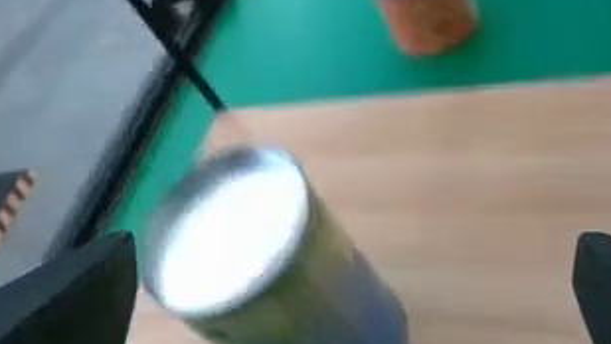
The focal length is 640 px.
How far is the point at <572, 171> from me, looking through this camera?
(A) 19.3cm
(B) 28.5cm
B
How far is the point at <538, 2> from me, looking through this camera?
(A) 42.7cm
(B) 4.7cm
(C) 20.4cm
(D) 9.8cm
A
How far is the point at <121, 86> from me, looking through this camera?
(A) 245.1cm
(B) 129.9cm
A
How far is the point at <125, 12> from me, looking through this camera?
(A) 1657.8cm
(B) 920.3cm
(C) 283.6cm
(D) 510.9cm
C
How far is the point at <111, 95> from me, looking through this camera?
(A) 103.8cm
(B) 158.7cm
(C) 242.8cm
C
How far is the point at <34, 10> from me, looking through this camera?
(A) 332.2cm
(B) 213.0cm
A
